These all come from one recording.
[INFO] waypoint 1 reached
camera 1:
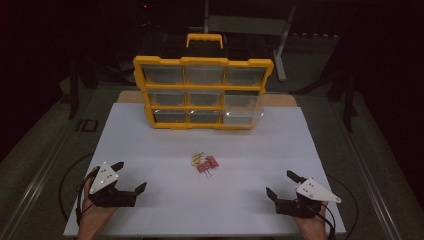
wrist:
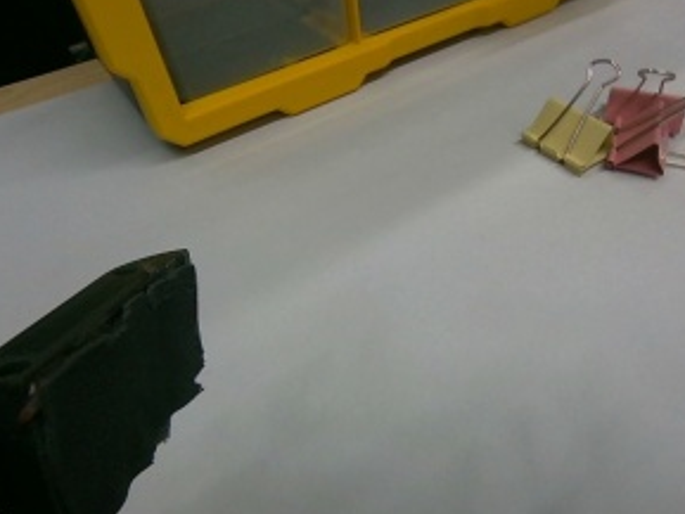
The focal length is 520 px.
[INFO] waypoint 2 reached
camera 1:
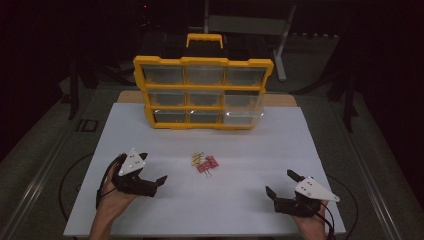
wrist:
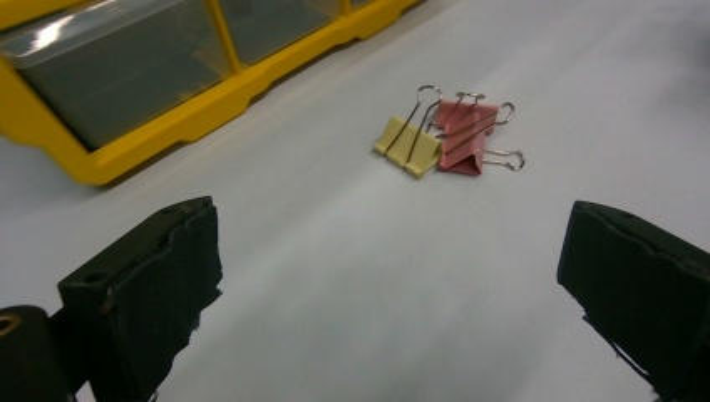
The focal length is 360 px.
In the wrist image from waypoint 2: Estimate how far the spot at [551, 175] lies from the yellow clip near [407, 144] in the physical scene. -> 9.8 centimetres.
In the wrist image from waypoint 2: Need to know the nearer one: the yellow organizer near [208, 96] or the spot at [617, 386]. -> The spot at [617, 386].
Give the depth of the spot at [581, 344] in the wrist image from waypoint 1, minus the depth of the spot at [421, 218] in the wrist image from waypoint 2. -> -3.5 centimetres.
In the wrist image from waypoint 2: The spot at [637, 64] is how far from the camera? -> 31.0 centimetres.
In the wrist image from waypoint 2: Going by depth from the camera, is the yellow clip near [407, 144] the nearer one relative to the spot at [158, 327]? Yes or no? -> No.
